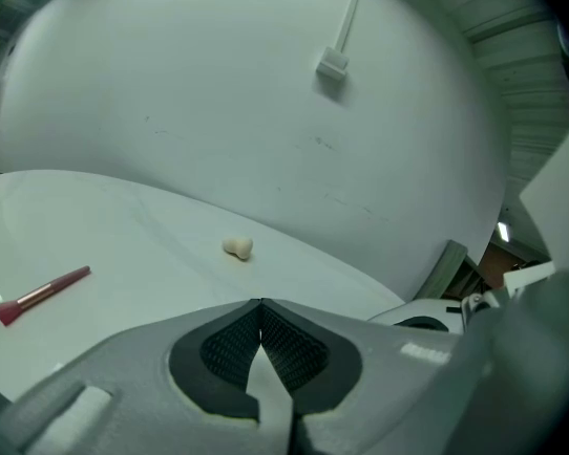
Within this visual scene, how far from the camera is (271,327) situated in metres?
0.10

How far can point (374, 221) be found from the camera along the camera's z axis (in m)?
0.59

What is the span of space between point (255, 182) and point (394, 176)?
52.5cm

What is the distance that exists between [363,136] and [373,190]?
7.61 inches

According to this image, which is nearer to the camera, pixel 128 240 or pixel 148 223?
pixel 128 240

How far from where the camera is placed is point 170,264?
0.615 feet

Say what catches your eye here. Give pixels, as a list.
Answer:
- socket (334,62)

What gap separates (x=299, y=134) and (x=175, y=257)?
1.535 feet

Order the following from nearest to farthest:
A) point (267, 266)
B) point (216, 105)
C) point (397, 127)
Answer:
point (267, 266)
point (216, 105)
point (397, 127)

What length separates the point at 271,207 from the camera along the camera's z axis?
0.51 metres

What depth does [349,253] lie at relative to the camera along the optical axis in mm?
616

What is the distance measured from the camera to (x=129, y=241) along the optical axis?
0.579ft

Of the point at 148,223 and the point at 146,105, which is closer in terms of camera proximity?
the point at 148,223

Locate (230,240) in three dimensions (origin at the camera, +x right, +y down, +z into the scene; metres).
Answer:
(-0.096, 0.024, 0.272)

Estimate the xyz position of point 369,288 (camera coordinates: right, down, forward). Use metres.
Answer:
(0.231, 0.166, 0.398)

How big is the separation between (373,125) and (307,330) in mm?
651

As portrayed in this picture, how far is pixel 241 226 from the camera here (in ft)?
1.37

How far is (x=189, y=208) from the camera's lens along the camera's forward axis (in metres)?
0.39
